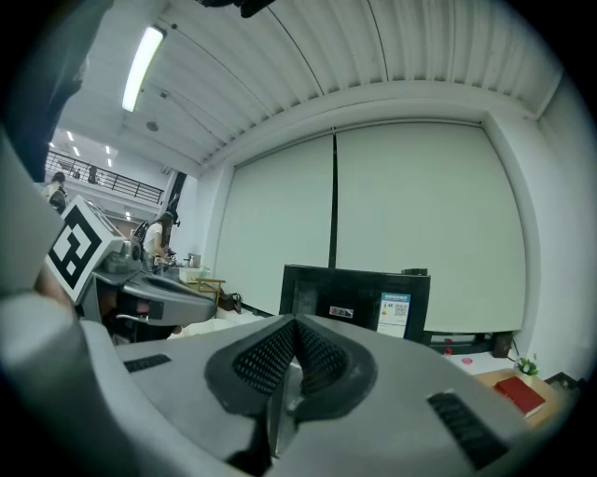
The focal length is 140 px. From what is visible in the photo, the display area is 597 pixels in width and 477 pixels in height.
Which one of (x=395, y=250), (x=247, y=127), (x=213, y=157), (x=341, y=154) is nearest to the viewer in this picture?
(x=395, y=250)

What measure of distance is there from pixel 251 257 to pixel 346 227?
43.06 inches

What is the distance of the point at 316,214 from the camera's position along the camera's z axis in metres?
1.283

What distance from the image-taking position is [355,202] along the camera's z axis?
113.8cm

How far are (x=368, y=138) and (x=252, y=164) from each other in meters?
1.603

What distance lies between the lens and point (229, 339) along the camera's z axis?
63 millimetres

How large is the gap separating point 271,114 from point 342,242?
1.848 m

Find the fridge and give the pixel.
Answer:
[356, 303]

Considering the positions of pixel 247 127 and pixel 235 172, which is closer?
pixel 247 127

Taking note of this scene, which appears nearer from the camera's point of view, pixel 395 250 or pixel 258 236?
pixel 395 250

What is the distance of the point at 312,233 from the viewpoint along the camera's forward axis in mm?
1271

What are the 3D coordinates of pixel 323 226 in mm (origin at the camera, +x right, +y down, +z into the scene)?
(224, -146, 1235)

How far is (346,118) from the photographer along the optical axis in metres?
1.174

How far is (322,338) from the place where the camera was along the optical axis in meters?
0.074

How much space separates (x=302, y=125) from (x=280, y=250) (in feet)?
4.754

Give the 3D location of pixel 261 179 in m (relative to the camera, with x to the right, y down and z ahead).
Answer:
(-0.479, -0.844, 1.732)

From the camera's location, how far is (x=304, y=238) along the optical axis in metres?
1.306

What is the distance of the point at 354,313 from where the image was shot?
0.297 meters
